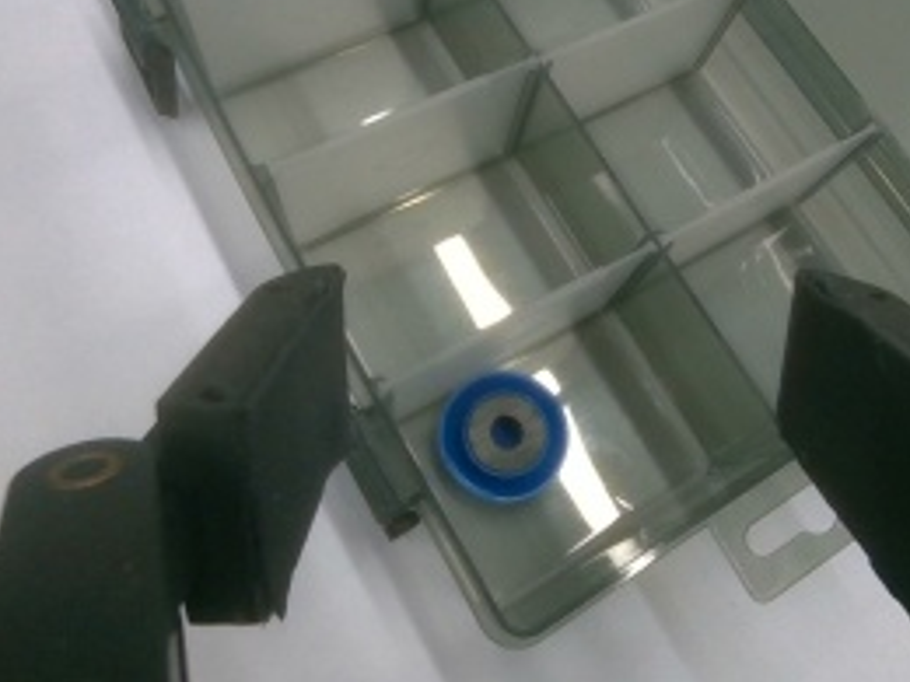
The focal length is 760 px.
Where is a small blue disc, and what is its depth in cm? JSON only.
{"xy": [505, 431], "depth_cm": 17.4}
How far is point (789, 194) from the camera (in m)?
0.191
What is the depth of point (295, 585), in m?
0.162
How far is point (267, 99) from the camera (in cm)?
20.1
